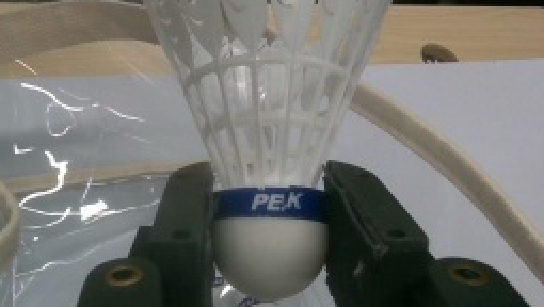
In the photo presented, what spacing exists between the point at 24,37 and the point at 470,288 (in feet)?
0.831

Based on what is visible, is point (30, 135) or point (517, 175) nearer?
point (30, 135)

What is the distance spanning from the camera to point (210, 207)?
0.091 metres

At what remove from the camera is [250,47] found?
91 mm

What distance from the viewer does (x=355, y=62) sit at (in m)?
0.097

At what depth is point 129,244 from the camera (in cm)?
30.1

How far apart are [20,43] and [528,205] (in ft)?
1.421

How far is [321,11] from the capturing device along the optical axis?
0.092m

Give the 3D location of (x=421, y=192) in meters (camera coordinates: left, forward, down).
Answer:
(-0.126, 0.407, 0.034)

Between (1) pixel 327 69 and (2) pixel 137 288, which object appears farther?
(1) pixel 327 69

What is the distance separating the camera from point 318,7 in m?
0.092

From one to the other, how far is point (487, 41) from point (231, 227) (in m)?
0.584

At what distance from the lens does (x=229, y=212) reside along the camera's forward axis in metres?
0.093

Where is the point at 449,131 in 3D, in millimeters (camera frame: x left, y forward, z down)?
(-165, 457, -21)

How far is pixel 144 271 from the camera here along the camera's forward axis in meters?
0.069

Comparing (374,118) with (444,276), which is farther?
(374,118)

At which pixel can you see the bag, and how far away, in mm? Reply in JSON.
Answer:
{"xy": [37, 160], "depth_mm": 306}

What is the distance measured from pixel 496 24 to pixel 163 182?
49.2cm
